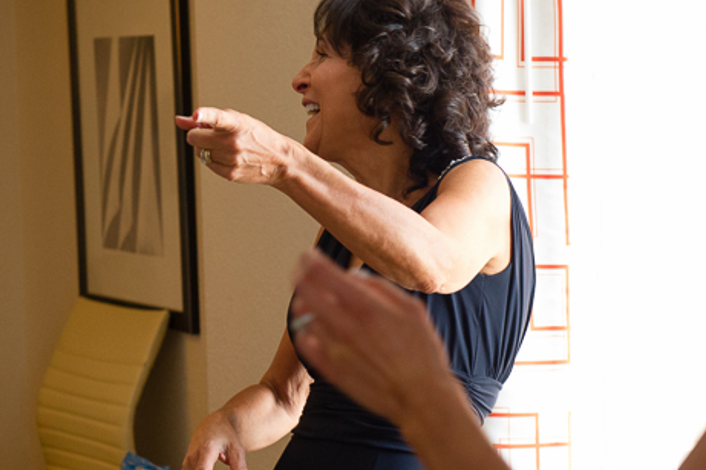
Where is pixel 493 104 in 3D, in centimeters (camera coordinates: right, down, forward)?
(24, -23, 220)

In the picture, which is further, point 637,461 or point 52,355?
point 52,355

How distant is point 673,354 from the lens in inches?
93.5

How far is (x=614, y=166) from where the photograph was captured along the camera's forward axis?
97.0 inches

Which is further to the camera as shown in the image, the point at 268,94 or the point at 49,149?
the point at 49,149

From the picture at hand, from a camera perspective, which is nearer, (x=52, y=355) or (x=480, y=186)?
(x=480, y=186)

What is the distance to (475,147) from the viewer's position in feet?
6.69

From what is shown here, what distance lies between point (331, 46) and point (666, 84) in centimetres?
69

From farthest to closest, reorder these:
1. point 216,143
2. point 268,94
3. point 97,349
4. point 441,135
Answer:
point 97,349, point 268,94, point 441,135, point 216,143

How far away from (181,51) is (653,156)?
191 cm

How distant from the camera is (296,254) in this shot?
3.20 meters

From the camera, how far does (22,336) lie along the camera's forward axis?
5161 millimetres

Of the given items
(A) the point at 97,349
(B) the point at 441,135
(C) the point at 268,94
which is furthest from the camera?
(A) the point at 97,349

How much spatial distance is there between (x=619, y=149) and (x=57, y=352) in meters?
2.63

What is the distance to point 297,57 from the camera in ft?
10.5

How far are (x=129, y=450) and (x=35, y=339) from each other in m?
1.26

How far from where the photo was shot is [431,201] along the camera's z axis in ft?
6.35

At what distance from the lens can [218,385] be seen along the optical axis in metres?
3.63

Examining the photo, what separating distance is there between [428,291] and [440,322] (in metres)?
0.09

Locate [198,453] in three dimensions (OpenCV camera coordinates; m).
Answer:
(-0.25, 0.35, 2.02)

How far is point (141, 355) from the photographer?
4049 mm

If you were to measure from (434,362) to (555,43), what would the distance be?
4.50 ft

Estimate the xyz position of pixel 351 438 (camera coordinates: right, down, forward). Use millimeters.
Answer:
(-2, 306, 1901)
